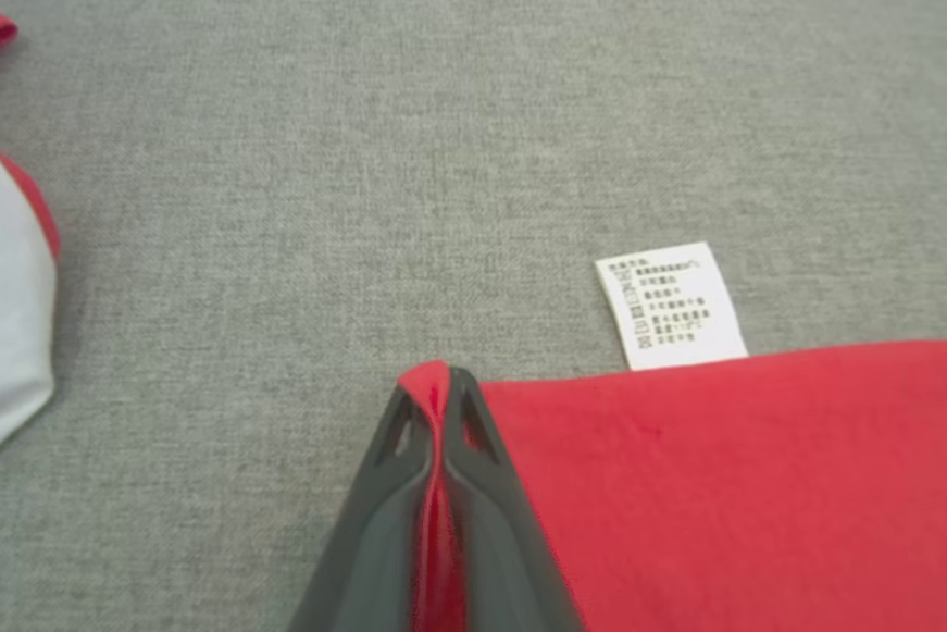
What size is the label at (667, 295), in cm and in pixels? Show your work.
Real size ≈ 2.7 cm
Endpoints: (653, 249), (689, 363)
Size in the image = √((689 - 653)² + (363 - 249)²) = 120 px
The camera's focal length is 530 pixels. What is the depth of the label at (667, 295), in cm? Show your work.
Depth = focal length · real size / size in the image = 530 · 2.7 / 120 = 11.9 cm
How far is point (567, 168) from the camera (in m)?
0.13
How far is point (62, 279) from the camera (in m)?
0.12
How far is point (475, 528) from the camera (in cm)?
7.1
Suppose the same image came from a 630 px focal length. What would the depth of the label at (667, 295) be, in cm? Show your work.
Depth = focal length · real size / size in the image = 630 · 2.7 / 120 = 14.2 cm
